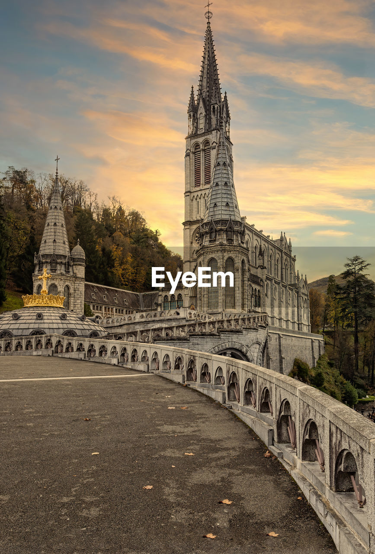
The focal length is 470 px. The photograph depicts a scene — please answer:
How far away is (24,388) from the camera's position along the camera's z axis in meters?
11.8

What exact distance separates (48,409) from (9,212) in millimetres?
71735

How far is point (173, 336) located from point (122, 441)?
800 inches

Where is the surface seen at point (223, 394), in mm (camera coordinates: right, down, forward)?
(764, 2461, 9914)

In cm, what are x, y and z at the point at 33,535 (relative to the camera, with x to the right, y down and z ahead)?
(-137, 230, 420)

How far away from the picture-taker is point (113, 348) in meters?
20.5

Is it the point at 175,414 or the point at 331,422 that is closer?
the point at 331,422

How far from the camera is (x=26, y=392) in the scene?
37.1 ft

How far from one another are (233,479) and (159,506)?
3.68ft

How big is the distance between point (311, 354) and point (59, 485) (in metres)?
60.8

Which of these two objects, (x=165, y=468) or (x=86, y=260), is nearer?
(x=165, y=468)

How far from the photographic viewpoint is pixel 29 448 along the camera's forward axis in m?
6.72

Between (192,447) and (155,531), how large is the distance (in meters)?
2.52

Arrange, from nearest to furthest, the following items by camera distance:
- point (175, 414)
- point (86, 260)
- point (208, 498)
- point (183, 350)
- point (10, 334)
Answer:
point (208, 498) → point (175, 414) → point (183, 350) → point (10, 334) → point (86, 260)

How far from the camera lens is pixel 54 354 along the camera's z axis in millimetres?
26547

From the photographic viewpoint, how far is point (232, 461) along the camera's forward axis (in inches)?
246

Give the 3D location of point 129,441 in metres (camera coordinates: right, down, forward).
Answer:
(-0.87, 2.49, 7.14)

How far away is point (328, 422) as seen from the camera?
14.8 ft

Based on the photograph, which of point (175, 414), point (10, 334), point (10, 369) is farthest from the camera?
point (10, 334)

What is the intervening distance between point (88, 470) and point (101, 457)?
19.8 inches

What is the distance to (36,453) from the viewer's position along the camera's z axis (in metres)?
6.48

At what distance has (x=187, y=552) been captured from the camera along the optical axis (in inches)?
156
